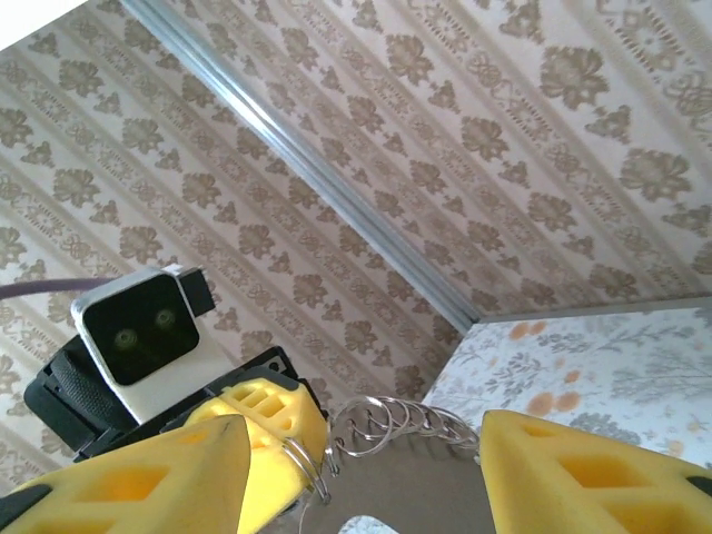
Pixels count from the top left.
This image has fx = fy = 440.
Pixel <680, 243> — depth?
19.2 in
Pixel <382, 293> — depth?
34.9 in
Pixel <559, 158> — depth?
20.0 in
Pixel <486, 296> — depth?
33.2 in
